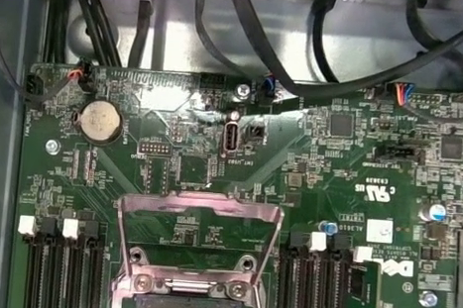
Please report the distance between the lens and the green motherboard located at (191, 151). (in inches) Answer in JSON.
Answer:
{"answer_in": 7.9}
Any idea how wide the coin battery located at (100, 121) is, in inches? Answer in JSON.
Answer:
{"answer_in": 0.9}
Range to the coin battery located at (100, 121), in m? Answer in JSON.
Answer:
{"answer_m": 0.196}
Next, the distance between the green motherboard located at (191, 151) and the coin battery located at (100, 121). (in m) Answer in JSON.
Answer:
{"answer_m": 0.048}
